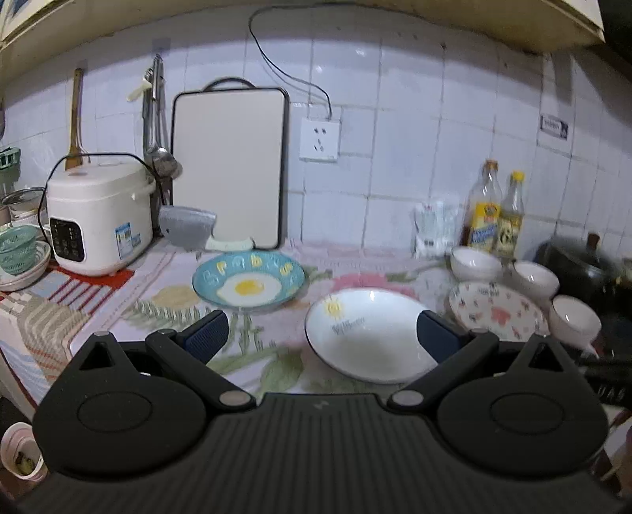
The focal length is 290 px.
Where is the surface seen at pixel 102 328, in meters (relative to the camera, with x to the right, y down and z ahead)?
(-0.365, 0.138, 0.389)

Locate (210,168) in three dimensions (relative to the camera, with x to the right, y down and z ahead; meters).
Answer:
(-0.244, -0.178, 0.622)

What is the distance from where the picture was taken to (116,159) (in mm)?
616

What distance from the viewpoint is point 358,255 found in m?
0.695

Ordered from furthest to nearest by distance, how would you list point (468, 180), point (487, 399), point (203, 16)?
point (468, 180) > point (203, 16) > point (487, 399)

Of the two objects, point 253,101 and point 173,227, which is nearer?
point 253,101

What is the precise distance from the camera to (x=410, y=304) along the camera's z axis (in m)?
0.480

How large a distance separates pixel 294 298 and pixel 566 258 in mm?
641

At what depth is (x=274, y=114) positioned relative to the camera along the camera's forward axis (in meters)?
0.582

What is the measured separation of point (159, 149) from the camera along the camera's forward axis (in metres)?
0.567

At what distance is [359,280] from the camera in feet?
1.974

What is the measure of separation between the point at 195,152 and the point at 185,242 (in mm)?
214

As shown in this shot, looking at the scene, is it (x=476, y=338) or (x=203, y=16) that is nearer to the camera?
(x=476, y=338)

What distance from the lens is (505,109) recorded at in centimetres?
57.2

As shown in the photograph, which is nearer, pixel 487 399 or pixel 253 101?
pixel 487 399

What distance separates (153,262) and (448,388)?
25.98 inches

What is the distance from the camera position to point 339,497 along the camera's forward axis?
3.5 cm

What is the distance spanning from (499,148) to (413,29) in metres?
0.361

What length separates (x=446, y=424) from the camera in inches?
1.93

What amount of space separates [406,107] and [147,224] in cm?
64.5

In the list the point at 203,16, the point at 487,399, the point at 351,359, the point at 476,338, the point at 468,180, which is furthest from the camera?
the point at 468,180

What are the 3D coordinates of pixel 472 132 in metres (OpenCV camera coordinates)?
(0.372, -0.276, 0.608)

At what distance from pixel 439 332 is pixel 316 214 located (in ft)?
2.006
